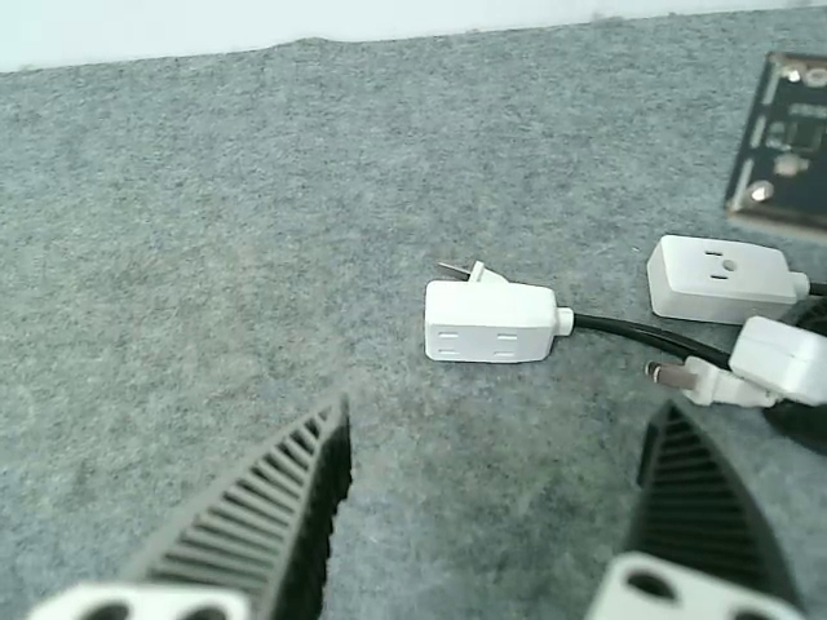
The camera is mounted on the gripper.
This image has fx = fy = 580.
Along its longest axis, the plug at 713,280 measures 6.3 centimeters.
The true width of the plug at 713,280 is 3.3 centimeters.
